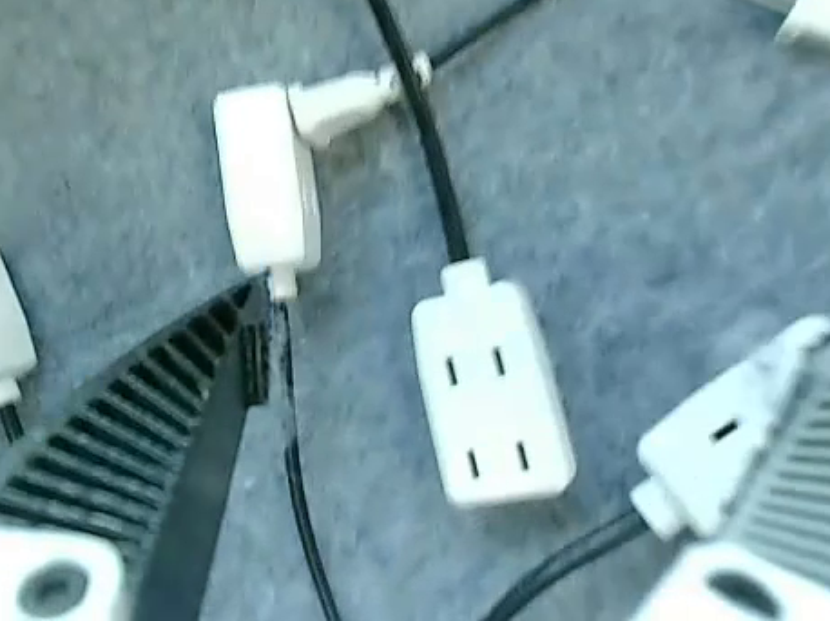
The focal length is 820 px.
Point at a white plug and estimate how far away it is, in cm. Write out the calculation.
Pixel: (493, 408)
Edges: (461, 263), (515, 500)
Apparent size = √((515 − 461)² + (500 − 263)²) = 243 px
True size ≈ 6.0 cm
Distance = focal length × true size / apparent size = 820 × 6.0 / 243 = 20.2 cm
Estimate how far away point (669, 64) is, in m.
0.226
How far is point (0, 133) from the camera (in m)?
0.328
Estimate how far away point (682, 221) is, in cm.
21.5
